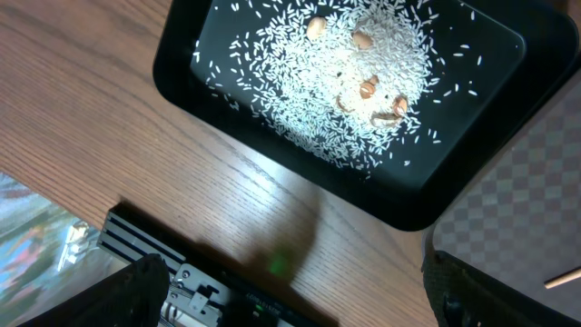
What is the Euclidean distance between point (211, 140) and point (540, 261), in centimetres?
34.3 cm
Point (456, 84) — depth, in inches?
9.5 in
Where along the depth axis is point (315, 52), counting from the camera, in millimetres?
252 mm
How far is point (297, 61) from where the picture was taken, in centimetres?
25.8 cm
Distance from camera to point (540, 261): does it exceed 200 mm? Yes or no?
yes
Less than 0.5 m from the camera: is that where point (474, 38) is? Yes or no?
yes
